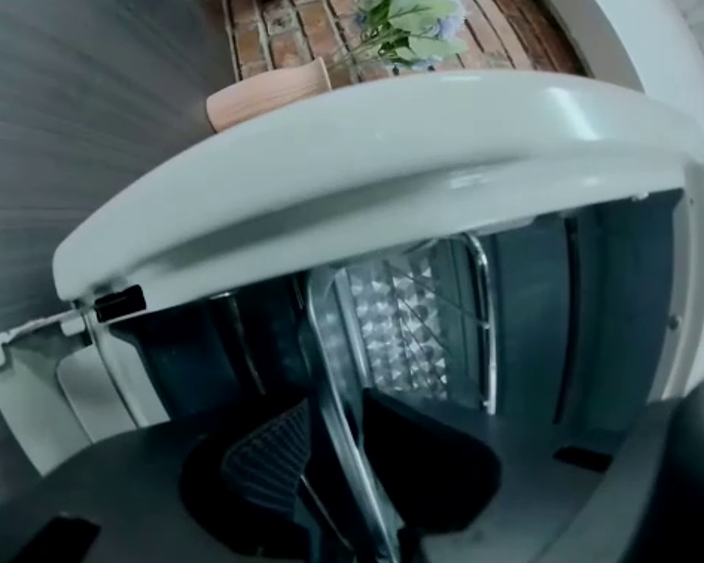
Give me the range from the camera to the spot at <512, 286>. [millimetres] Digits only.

226

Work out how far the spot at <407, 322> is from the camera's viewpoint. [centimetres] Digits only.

28.5

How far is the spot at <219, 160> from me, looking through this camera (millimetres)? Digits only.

31

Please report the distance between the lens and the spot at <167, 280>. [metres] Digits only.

0.041

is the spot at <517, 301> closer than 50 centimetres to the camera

yes

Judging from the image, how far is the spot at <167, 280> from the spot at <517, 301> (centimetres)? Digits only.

29.6

